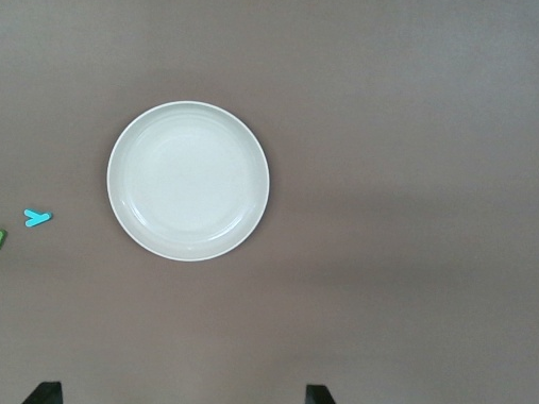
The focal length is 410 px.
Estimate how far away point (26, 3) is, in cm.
45.6
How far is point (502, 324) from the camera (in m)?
0.59
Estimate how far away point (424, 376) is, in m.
0.63
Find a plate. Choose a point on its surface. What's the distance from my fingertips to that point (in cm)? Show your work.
Where the fingertips would meet: pixel (188, 394), depth ≈ 16.4 cm
Plate: pixel (187, 178), depth ≈ 51.9 cm
Forward = object depth − fingertip depth = 51.9 − 16.4 = 35.5 cm
Right of the fingertips ≈ -2.4 cm
Down from the fingertips ≈ -14.3 cm
Straight-line distance = √(forward² + right² + down²) = √(35.5² + (-2.4)² + (-14.3)²) = 38.3 cm
